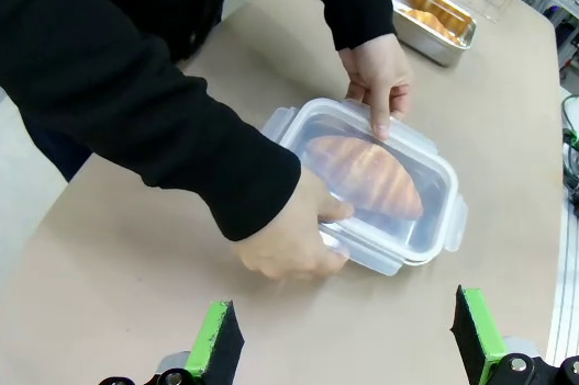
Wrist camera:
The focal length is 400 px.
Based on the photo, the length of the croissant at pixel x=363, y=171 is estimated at 13 cm.
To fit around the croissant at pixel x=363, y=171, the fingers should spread 7 cm.
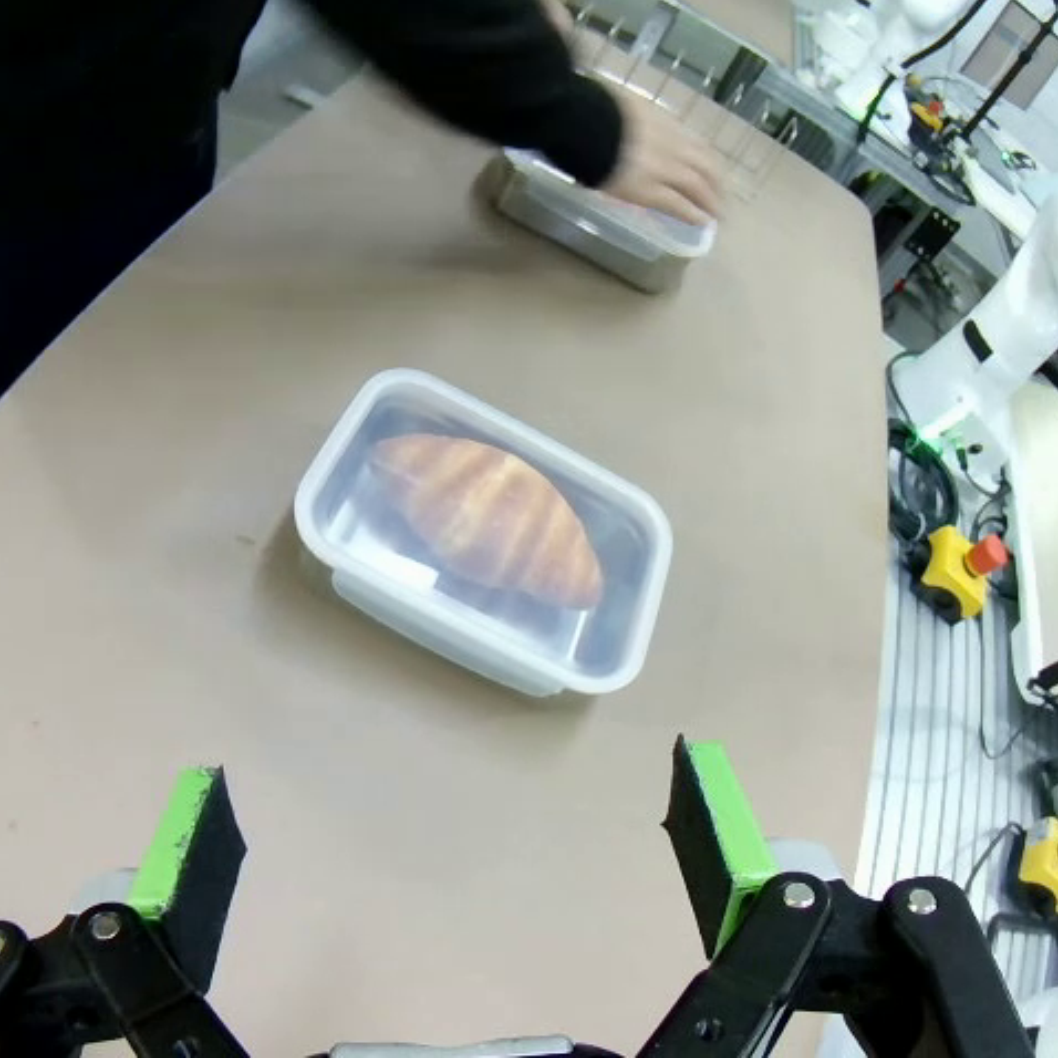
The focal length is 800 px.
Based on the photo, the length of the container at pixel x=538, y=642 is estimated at 19 cm.
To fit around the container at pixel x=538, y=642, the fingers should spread 13 cm.
